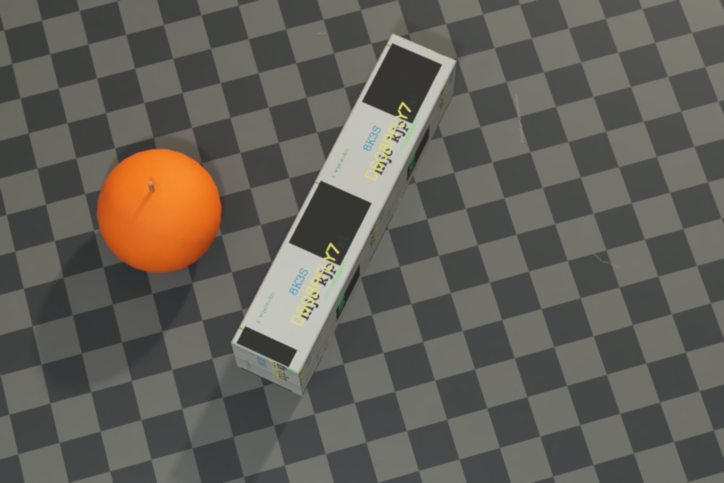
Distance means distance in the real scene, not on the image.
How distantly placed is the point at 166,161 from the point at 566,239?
0.713 feet

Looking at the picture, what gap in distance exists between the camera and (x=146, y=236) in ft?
2.90

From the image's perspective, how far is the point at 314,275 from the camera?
0.88 meters

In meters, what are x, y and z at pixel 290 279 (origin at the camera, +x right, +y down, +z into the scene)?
(-0.036, 0.019, 0.883)

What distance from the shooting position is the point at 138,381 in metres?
0.91

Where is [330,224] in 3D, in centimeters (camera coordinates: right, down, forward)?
(-1.6, -0.9, 89.3)

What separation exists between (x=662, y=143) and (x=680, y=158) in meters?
0.01

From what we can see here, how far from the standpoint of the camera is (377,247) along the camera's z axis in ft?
3.07

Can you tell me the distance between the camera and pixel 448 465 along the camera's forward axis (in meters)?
0.90

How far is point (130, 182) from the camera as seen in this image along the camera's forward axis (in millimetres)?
888

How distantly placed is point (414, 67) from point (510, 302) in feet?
0.44

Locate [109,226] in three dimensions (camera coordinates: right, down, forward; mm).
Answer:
(-128, -7, 892)

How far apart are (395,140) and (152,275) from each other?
149mm

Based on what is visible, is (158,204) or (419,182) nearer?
(158,204)

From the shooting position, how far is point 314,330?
2.867 ft

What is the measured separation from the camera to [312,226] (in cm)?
89.2

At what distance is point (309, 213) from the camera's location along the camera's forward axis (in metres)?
0.90

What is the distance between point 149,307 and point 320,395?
0.337ft

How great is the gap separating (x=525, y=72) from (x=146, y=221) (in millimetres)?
233
